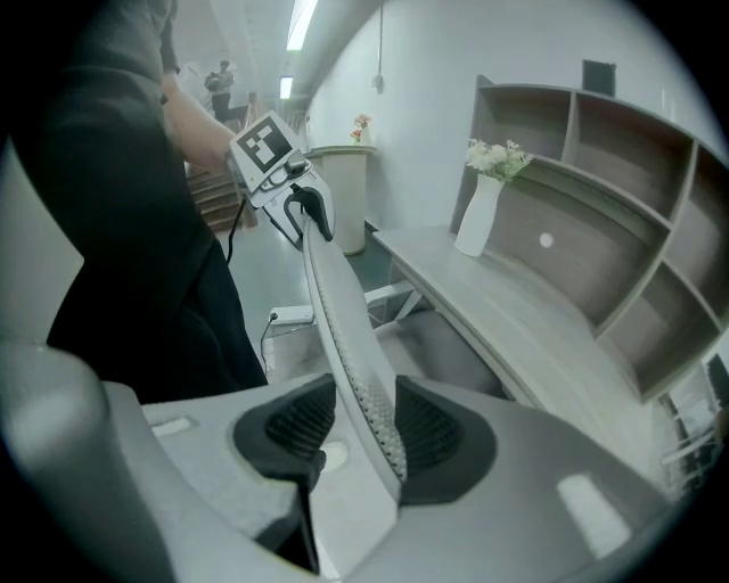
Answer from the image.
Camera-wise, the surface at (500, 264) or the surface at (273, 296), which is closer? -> The surface at (500, 264)
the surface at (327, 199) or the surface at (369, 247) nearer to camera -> The surface at (327, 199)
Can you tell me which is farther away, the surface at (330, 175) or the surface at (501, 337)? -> The surface at (330, 175)
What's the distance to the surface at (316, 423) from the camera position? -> 8.0 cm
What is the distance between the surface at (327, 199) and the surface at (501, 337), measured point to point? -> 31.8 cm
